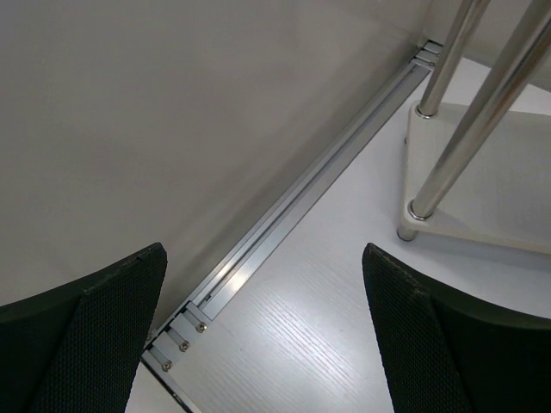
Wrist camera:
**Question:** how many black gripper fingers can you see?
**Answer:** two

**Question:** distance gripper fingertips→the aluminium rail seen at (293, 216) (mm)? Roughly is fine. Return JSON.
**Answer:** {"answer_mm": 335}

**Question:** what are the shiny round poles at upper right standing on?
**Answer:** a white shelf-like board

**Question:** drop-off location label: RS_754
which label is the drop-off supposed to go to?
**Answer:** The drop-off label is RS_754.

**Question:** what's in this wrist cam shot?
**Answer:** Two black gripper fingers over a pale flat surface, with metal strips along a plain panel on the left and a white shelf-like piece with metal poles at upper right.

